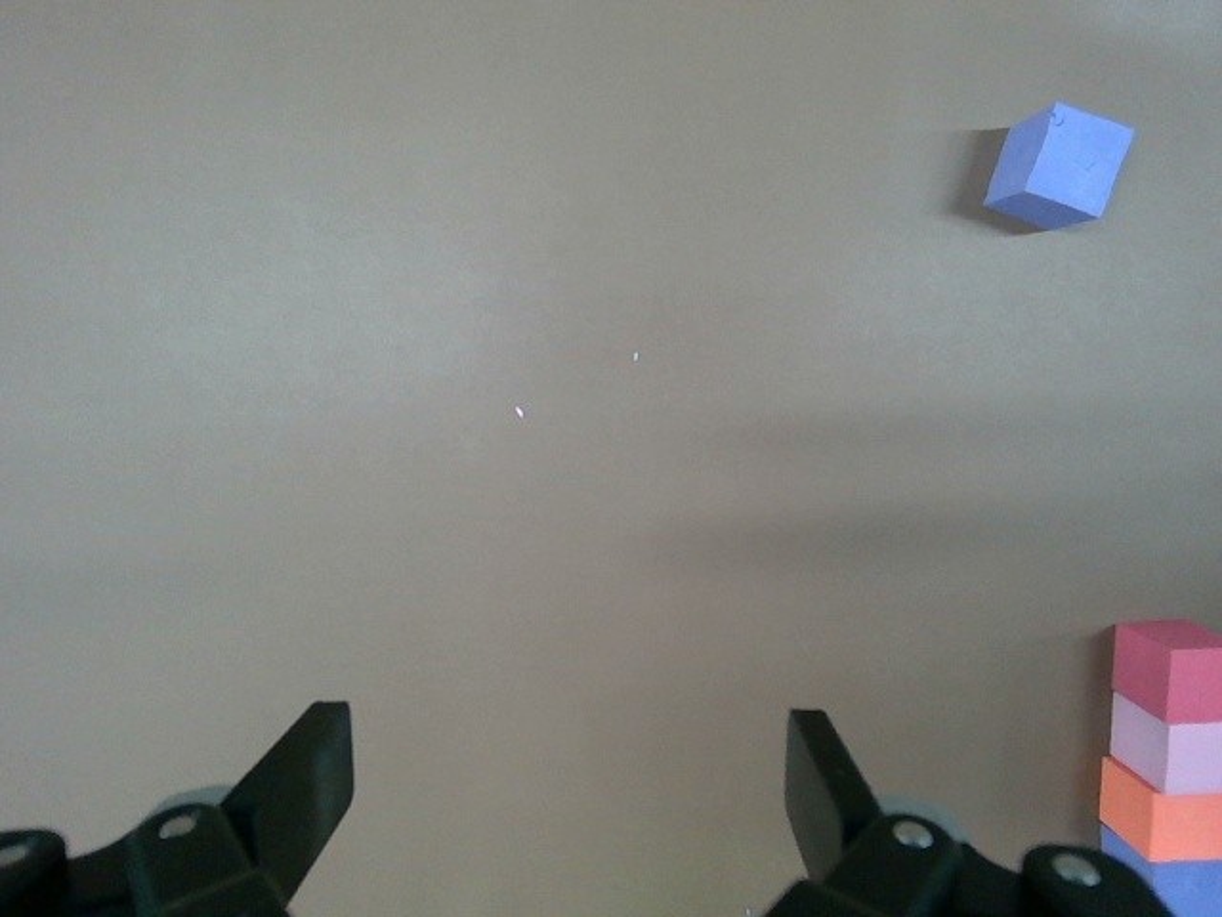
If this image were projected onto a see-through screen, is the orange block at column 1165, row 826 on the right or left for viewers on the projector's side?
Right
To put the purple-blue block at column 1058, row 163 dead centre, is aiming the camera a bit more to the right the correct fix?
Yes
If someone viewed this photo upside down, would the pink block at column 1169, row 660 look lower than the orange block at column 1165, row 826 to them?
Yes
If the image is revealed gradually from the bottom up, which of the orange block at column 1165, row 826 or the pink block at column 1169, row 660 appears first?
The orange block
